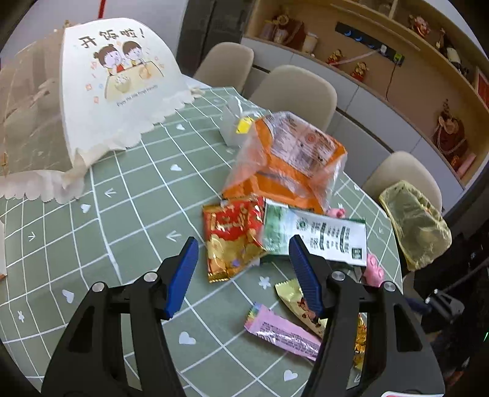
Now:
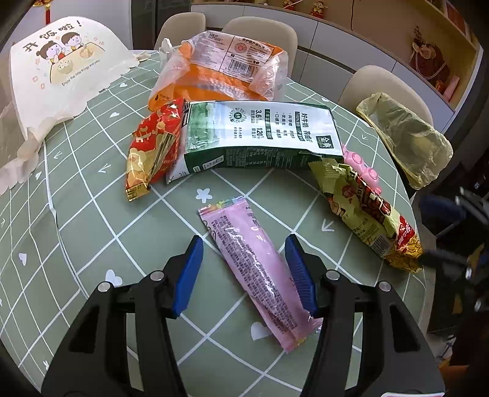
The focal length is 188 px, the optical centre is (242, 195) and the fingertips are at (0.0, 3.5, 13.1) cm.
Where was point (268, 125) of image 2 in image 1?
[322, 235]
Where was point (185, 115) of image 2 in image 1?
[263, 215]
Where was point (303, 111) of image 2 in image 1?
[348, 226]
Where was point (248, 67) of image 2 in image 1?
[311, 160]
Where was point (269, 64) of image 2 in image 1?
[332, 169]
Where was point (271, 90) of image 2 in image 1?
[327, 197]
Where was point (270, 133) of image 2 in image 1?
[322, 243]
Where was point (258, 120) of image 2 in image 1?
[316, 231]
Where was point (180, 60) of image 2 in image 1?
[259, 152]
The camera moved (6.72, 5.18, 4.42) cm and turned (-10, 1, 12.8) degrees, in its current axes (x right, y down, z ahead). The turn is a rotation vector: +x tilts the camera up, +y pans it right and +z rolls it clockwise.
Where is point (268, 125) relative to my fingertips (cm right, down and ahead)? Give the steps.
Same point in image 1: (322, 235)
Lens distortion: too large to triangulate
Depth by eye ≈ 15.1 cm
Right of the camera ≈ 2.2 cm
Down from the camera ≈ -6.0 cm
From the fingertips = (right, down, depth) − fingertips = (2.2, -6.0, 15.1) − (0.0, 3.5, 13.1) = (2.2, -9.5, 2.0) cm
Would the fingertips close on that exact spot? no
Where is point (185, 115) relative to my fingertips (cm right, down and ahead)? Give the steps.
Same point in image 1: (263, 215)
Lens distortion: significant, but it mostly cancels in the depth
Corrected for the turn = (263, 215) rotated by (10, -1, -12.8) degrees = (260, 178)
Disparity in x = 260 − 185 = 75 px
Pixels from centre = 260 − 242 = 18 px
Depth = (focal length × move right − pixels from centre × move ahead) / disparity = (188 × 6.72 − 18 × 4.42) / 75 = (1263.36 − 79.56) / 75 = 1183.8 / 75 = 15.8 cm
Right of the camera ≈ -5.3 cm
Down from the camera ≈ -7.4 cm
From the fingertips = (right, down, depth) − fingertips = (-5.3, -7.4, 15.8) − (0.0, 3.5, 13.1) = (-5.3, -10.9, 2.7) cm
Would the fingertips close on that exact spot? no
